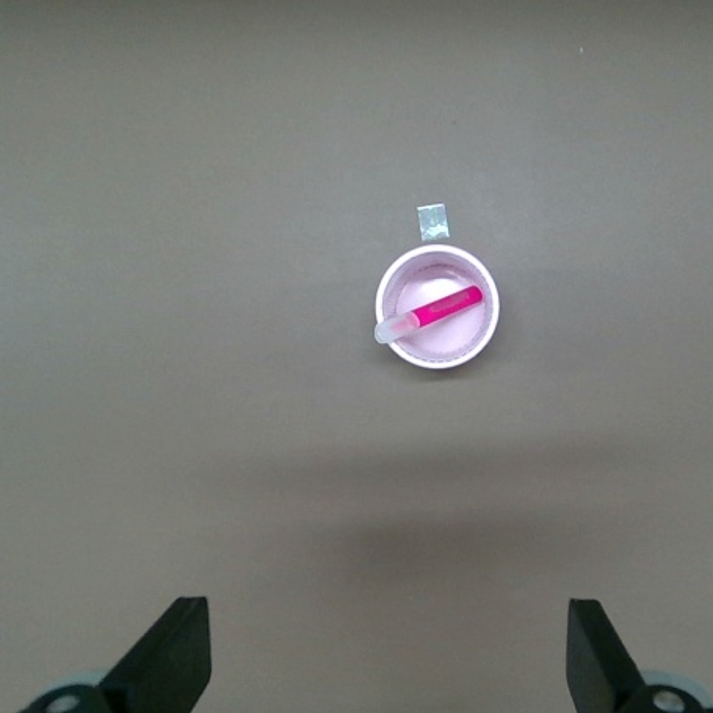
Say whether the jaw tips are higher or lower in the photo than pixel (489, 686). Higher.
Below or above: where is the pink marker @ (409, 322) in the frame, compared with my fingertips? Above.
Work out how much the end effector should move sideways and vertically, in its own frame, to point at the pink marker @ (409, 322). Left by 0.5 centimeters; up by 8.2 centimeters.
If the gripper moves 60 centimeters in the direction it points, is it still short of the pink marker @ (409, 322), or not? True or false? False.
